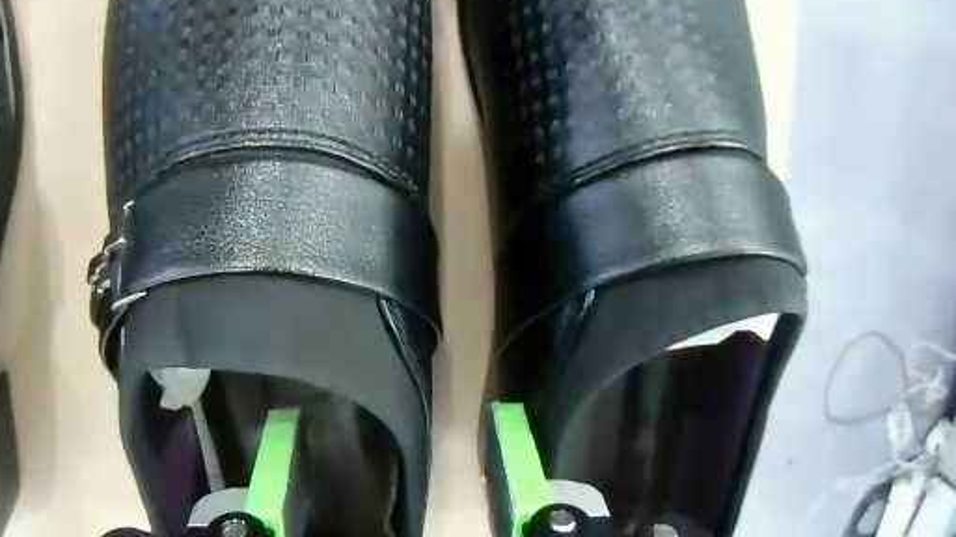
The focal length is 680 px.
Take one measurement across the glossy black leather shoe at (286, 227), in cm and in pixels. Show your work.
Real span ≈ 6.6 cm
Edge pixels: (112, 227), (431, 227)
Span in pixels = 431 - 112 = 319 px
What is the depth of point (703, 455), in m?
0.174
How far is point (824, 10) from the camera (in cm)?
110.1
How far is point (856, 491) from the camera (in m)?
1.487
